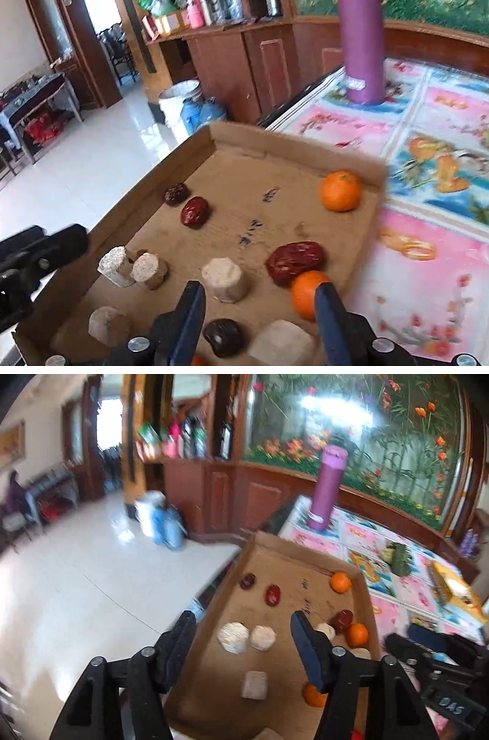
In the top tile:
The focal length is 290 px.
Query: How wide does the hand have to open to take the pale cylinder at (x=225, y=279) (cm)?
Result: Roughly 2.4 centimetres.
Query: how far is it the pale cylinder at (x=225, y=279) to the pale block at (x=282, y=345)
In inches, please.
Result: Estimated: 2.3 inches.
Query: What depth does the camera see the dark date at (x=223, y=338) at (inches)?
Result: Its depth is about 6.6 inches.
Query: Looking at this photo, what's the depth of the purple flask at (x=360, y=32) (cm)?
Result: Depth: 31.4 centimetres.
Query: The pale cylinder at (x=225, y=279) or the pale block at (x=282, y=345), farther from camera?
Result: The pale cylinder is further.
